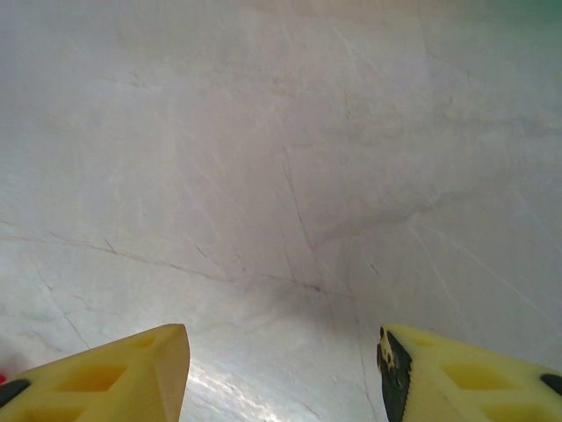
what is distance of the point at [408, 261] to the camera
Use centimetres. It's 12.9 centimetres away.
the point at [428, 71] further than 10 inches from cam nope
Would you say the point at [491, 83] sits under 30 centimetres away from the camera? yep
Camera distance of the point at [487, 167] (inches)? It's roughly 4.9 inches from the lens.
